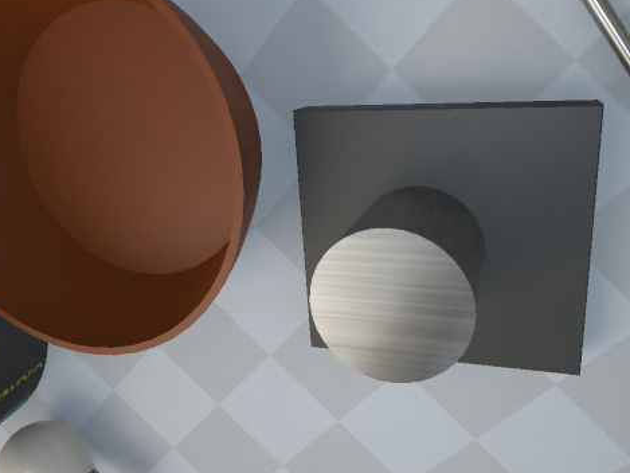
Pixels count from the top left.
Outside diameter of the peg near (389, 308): 0.04 m
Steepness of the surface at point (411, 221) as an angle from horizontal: 90°
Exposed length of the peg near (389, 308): 0.04 m
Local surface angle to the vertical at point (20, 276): 17°
